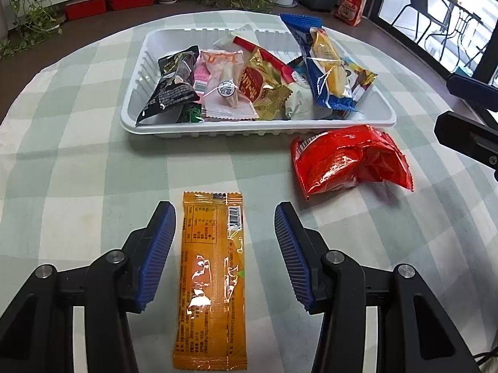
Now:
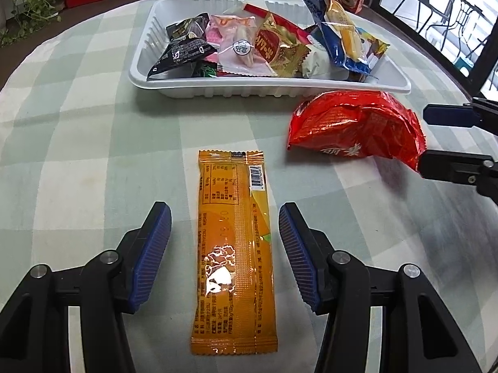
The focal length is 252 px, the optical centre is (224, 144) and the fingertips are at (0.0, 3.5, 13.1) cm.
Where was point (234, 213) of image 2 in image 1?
[212, 251]
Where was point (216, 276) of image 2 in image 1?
[197, 302]
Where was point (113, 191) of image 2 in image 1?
[108, 227]
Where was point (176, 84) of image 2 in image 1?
[162, 130]
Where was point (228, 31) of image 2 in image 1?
[216, 66]
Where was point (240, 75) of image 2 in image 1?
[223, 119]
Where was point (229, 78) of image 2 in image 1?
[212, 123]
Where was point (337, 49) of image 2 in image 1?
[321, 87]
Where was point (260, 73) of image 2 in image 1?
[243, 116]
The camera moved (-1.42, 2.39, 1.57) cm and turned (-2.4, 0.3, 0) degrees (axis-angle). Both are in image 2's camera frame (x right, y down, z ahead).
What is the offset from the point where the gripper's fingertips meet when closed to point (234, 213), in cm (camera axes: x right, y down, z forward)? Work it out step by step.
In image 1: (212, 251)
Lens distortion: too large to triangulate
Estimated depth: about 14.1 cm
Right of the camera = (x - centre x) * depth / focal length = (234 - 224) * 14.1 / 252 = 0.6 cm
Down from the camera = (y - centre y) * depth / focal length = (213 - 144) * 14.1 / 252 = 3.9 cm
Offset = (right, down, depth) - fingertips = (0.6, 3.9, 14.1) - (0.0, 3.5, 13.1) = (0.6, 0.4, 1.0) cm
Would closing now pinch that exact spot? maybe
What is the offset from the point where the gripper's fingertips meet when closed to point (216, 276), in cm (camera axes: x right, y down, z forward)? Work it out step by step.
In image 1: (197, 302)
Lens distortion: too large to triangulate
Estimated depth: about 11.6 cm
Right of the camera: about -0.4 cm
Down from the camera: about 6.7 cm
Offset = (right, down, depth) - fingertips = (-0.4, 6.7, 11.6) - (0.0, 3.5, 13.1) = (-0.4, 3.2, -1.5) cm
Would closing now pinch that exact spot? no
